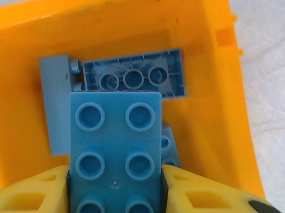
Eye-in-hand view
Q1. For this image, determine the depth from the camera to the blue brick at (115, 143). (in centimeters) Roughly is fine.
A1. 8 cm

